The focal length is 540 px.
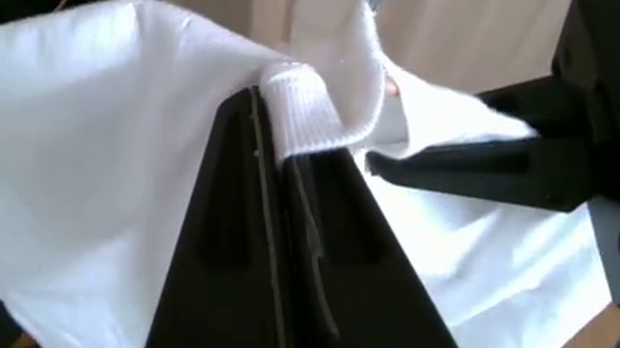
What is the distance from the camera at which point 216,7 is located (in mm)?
809

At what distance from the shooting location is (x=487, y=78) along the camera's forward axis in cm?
133.5

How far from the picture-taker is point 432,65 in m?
1.176

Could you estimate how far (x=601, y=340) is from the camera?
1317 millimetres
